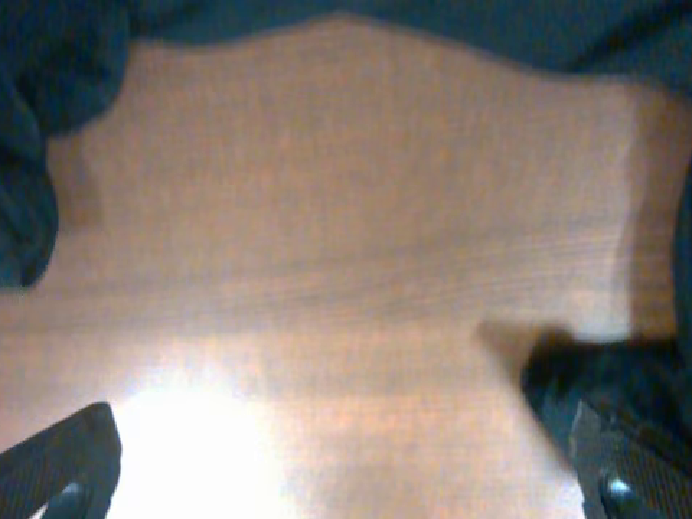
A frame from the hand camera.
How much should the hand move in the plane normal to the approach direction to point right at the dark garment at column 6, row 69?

Slide 21.1 cm left and 5.2 cm up.

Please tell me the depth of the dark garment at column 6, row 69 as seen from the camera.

Around 28.6 cm.

